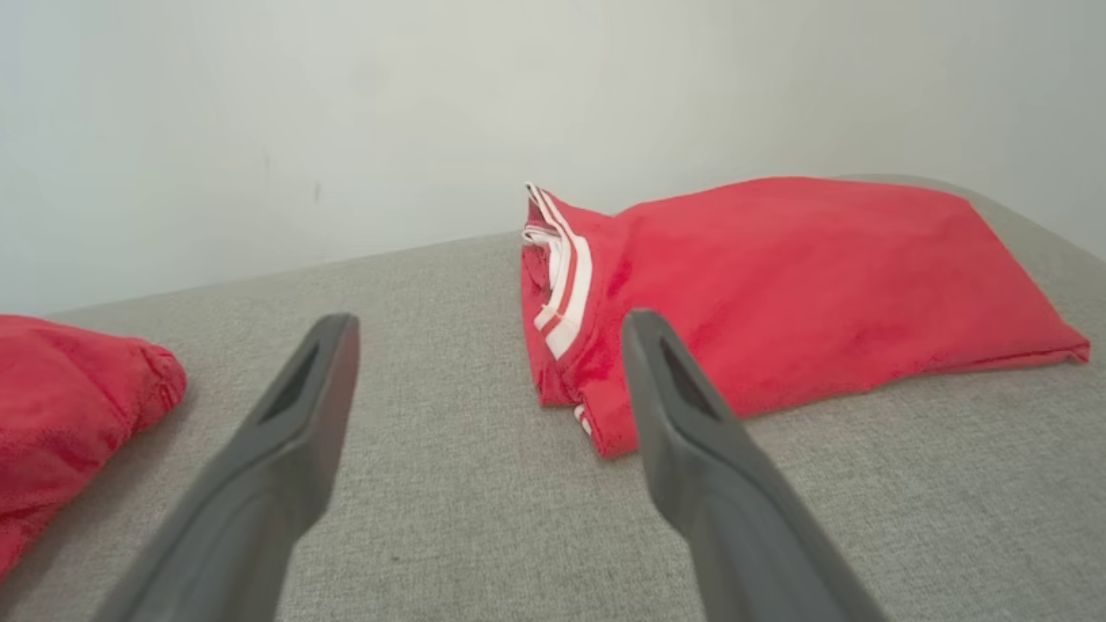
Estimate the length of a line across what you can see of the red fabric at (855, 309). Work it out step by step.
Actual size ~ 20.4 cm
Opposite edges: (526, 325), (1049, 301)
Size in the image = sqrt((1049 - 526)**2 + (325 - 301)**2) = 524 px
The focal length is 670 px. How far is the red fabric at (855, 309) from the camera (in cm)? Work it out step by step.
Distance from the camera = focal length * actual size / size in the image = 670 * 20.4 / 524 = 26.1 cm
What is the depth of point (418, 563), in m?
0.201
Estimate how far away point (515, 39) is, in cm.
50.1
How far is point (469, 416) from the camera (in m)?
0.253
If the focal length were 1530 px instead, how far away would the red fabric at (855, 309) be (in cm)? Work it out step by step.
Distance from the camera = focal length * actual size / size in the image = 1530 * 20.4 / 524 = 59.6 cm
